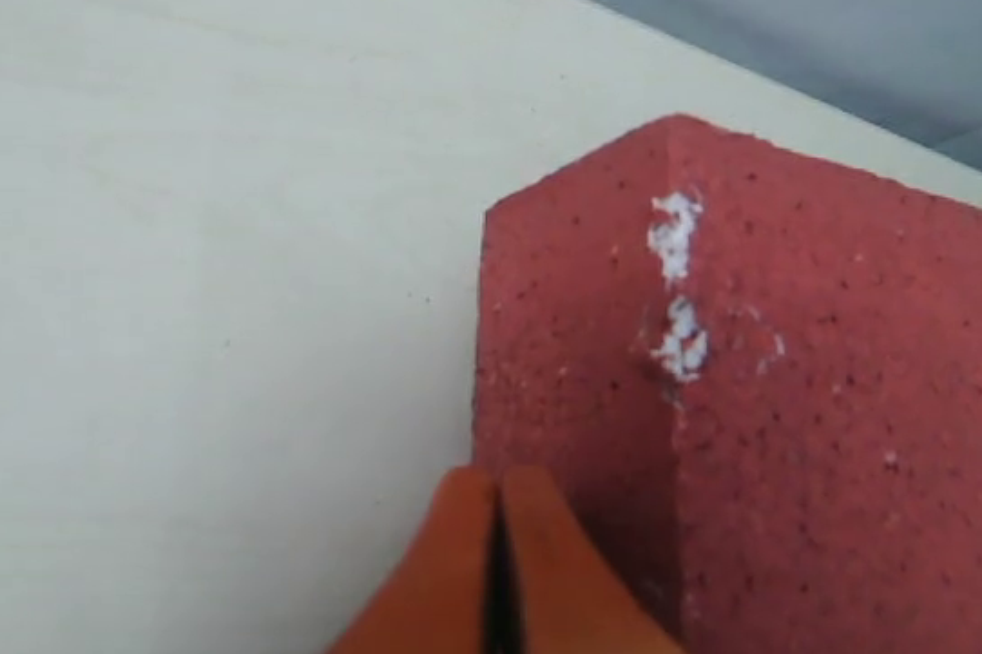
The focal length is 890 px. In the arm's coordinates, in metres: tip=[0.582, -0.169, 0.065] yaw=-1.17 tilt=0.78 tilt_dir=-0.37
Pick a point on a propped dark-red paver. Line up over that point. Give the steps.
Propped dark-red paver: pixel (836, 500)
Going straight down, the gripper lands at: (279, 510)
Gap right in the picture ≈ 0.045 m
Gap up in the picture ≈ 0.005 m
Picture right, in the arm's axes = (cos(yaw), sin(yaw)) = (cos(-1.17), sin(-1.17)) = (0.390, -0.921)
Picture up, in the arm's axes = (-sin(yaw), cos(yaw)) = (0.921, 0.390)
Move = gap right * picture right + gap up * picture up = 0.045 * (0.390, -0.921) + 0.005 * (0.921, 0.390) = (0.022, -0.039) m
New position = tip + move = (0.582, -0.169) + (0.022, -0.039) = (0.604, -0.208) m
Distance to move = sqrt(0.022^2 + (-0.039)^2) = 0.045 m
Lined up before the move (within 0.02 m)? 0.045 >= 0.02, so no
